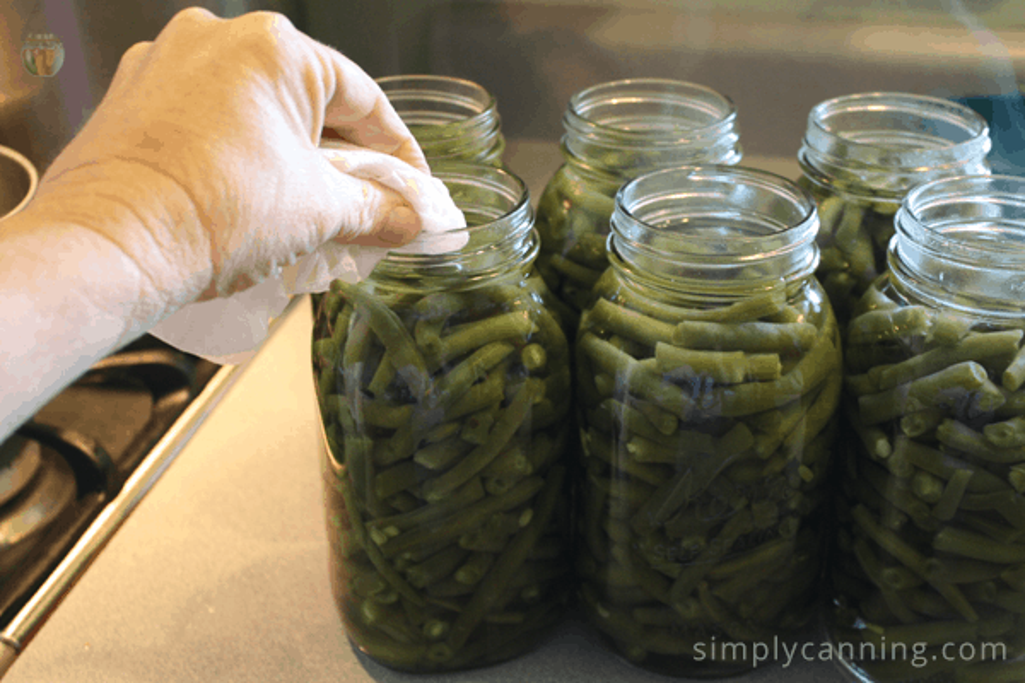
Find the distance between the glass canning jar @ (446,441) and the camera. Use cm. Just the number.
Answer: 45.4
Find the distance between the white paper towel @ (318,267) and the camera. Use cm. Just the number.
Answer: 42.0
Edge to edge, how wide is the glass canning jar @ (446,441)? Use cm. Just the number.
Answer: 8.2
Determine the length of the glass canning jar @ (446,441). Use cm. Just the number.
Answer: 17.7
